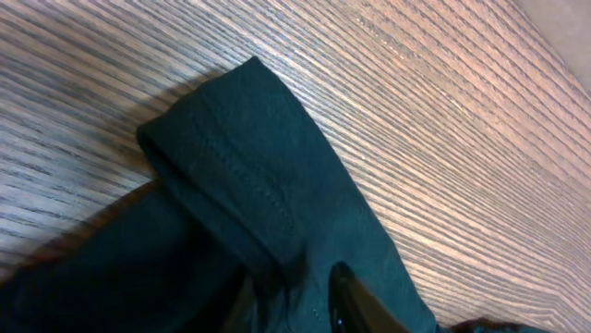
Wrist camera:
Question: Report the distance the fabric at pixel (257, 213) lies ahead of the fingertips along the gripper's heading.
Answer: Around 2.7 cm

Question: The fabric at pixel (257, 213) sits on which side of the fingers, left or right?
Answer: Left

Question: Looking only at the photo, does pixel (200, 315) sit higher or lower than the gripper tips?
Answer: Lower

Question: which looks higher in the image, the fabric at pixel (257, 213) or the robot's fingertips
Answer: The fabric at pixel (257, 213)

